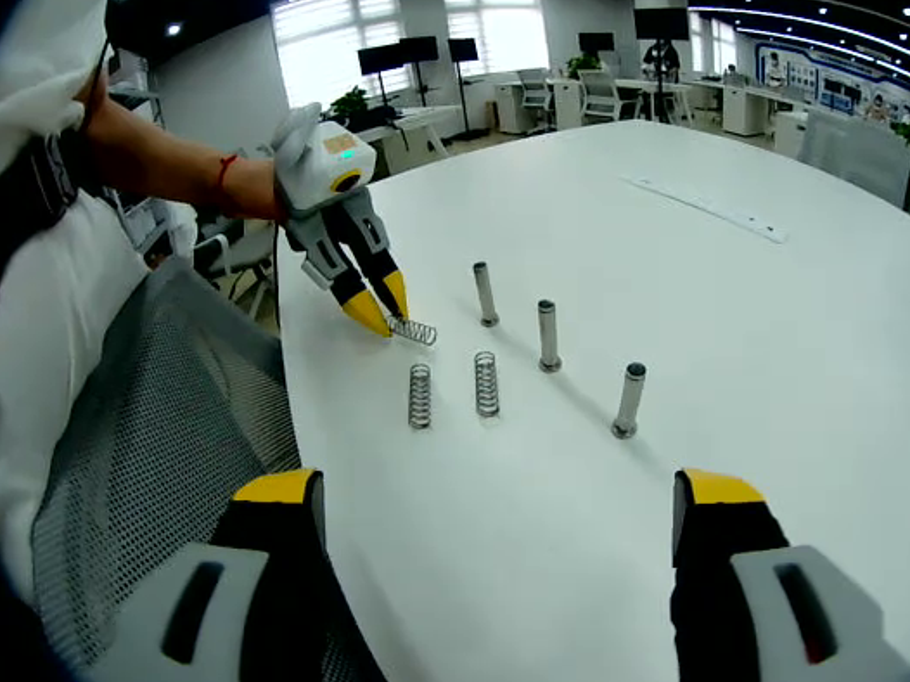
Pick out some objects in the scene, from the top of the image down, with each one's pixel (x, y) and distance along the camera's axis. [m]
black monitor: [665, 23]; 2.451 m
black monitor: [592, 44]; 4.557 m
black monitor: [461, 49]; 3.926 m
black monitor: [422, 49]; 3.644 m
black monitor: [386, 57]; 3.469 m
green potted plant: [583, 61]; 3.452 m
gray mesh chair: [602, 97]; 3.202 m
green potted plant: [350, 106]; 2.523 m
white desk: [412, 118]; 2.043 m
white ruler: [741, 218]; 0.446 m
silver metal pin: [490, 317]; 0.327 m
silver metal pin: [549, 359]; 0.272 m
silver metal pin: [625, 423]; 0.215 m

